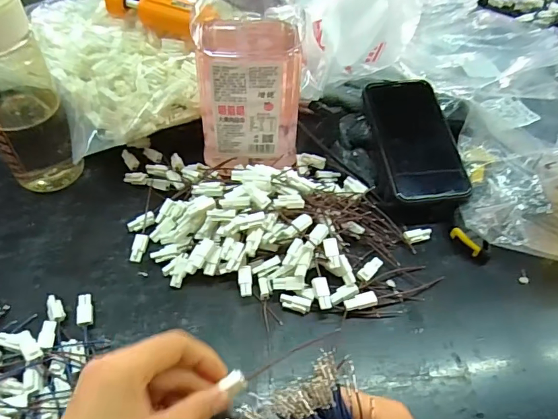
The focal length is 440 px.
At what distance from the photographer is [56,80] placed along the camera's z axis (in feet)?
1.39

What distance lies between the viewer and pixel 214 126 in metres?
0.41

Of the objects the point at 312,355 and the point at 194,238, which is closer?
the point at 312,355

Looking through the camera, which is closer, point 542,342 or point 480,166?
point 542,342

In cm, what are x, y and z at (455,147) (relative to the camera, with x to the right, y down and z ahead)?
(17.8, -6.2, 45.1)

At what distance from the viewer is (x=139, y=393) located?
0.764 feet

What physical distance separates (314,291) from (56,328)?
0.20 metres

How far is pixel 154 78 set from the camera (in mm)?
441

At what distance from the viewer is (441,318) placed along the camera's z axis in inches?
14.41

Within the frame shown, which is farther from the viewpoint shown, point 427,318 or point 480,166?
point 480,166

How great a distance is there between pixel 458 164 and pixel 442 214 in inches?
2.08

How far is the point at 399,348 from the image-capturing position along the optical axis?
34.7 centimetres

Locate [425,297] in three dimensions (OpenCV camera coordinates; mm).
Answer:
(124, 75, 378)

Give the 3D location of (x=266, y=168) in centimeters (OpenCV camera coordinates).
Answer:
(-1.1, -3.8, 40.4)

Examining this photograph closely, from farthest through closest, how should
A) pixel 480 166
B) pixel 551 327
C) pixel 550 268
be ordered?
pixel 480 166 > pixel 550 268 > pixel 551 327

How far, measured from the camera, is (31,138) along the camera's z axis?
0.44m

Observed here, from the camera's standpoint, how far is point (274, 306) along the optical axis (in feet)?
1.19

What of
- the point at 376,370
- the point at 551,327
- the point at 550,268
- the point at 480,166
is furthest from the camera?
the point at 480,166

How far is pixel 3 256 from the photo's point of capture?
0.39m

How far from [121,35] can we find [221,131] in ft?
0.50

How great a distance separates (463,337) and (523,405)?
59 millimetres

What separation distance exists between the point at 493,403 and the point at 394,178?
0.20 metres

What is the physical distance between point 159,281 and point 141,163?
5.84 inches
